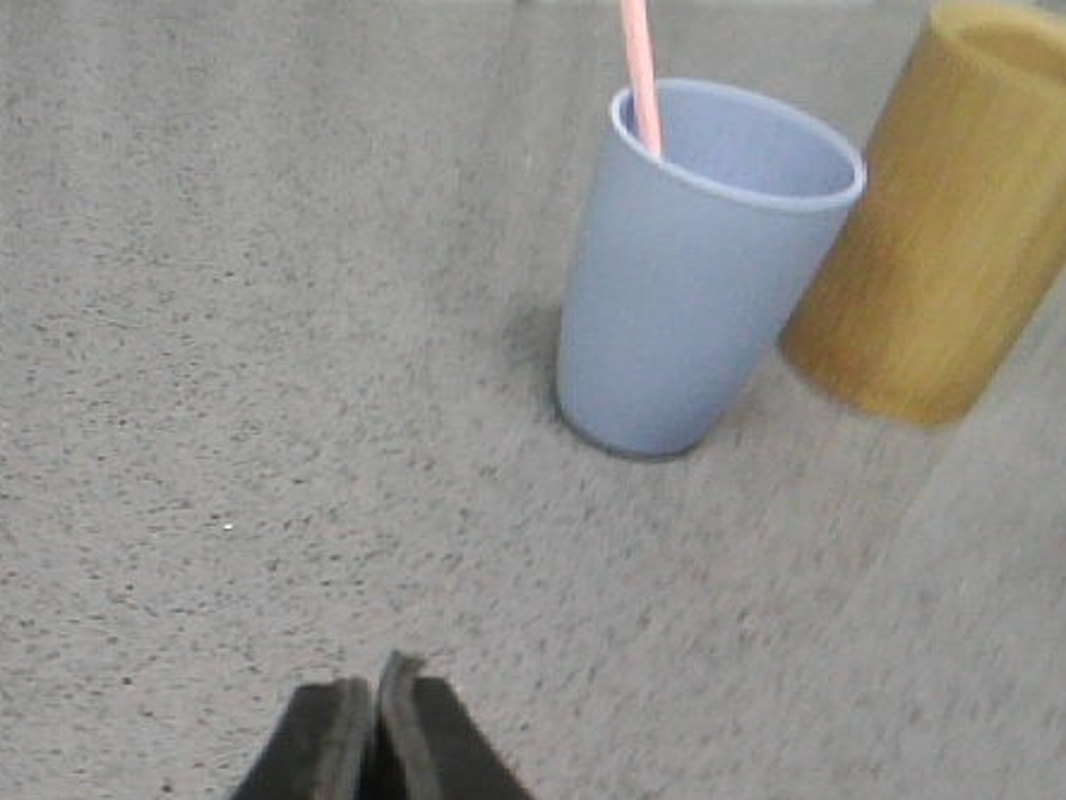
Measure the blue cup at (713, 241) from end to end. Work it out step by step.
True size ≈ 12.2 cm
Endpoints: (660, 458), (750, 92)
Size in pixels = √((750 − 660)² + (458 − 92)²) = 377 px
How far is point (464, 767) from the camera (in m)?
0.098
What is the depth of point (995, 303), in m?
0.416
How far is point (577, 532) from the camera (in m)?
0.372
